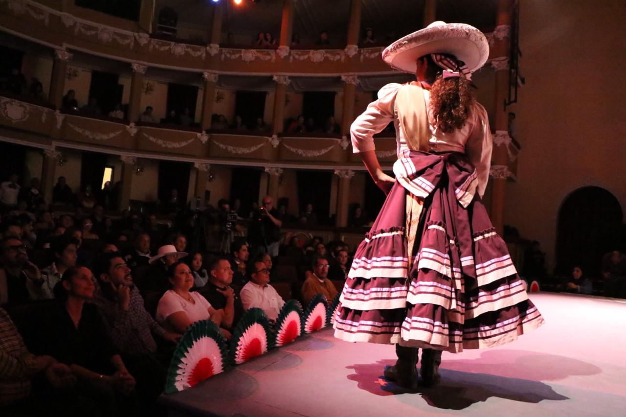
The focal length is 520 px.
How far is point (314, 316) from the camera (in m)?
3.572
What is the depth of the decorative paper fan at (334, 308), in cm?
386.5
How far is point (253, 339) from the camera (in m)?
2.666
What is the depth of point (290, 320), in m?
3.102
